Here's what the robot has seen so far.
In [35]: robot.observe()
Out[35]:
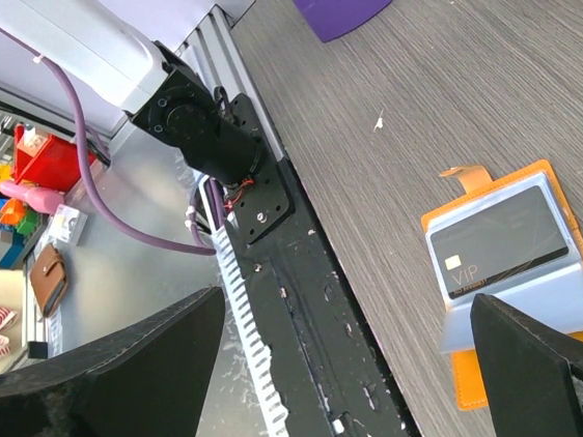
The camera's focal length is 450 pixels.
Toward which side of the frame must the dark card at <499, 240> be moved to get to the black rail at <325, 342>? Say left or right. left
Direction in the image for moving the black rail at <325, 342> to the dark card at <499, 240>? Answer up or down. up
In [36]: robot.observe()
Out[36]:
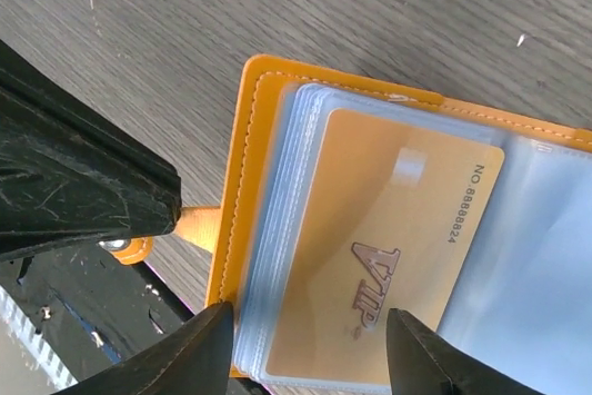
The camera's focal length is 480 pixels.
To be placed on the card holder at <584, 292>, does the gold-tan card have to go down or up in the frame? down
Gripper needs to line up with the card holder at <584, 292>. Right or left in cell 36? right
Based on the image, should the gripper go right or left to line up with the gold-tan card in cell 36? right
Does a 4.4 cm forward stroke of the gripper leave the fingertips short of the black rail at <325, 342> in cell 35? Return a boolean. true
